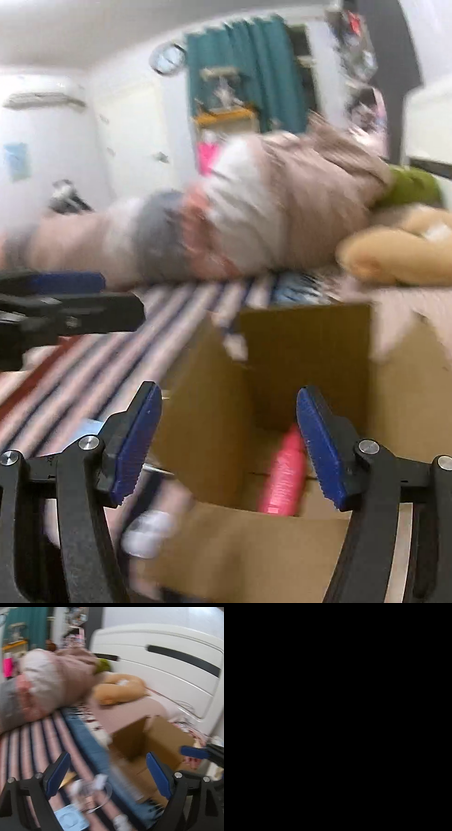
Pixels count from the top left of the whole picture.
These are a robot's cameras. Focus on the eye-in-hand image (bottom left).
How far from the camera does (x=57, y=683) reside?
462 mm

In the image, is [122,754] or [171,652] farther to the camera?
[171,652]

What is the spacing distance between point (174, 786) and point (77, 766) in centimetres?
34.0

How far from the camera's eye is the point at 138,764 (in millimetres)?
351

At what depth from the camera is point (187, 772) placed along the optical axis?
0.104m

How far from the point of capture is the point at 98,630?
1031mm

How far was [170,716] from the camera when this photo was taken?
0.488 meters

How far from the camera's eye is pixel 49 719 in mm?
535

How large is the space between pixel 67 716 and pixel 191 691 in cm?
71.7

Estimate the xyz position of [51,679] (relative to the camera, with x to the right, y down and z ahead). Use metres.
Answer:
(-0.280, -0.187, 0.435)

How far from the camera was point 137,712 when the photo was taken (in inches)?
18.07

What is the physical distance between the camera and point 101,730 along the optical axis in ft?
1.628

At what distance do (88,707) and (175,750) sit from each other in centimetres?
51.5

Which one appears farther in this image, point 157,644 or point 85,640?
point 85,640

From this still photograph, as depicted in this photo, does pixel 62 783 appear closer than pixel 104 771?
Yes

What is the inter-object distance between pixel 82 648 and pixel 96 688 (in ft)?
0.947

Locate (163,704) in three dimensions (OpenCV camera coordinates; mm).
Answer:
(257, -76, 512)
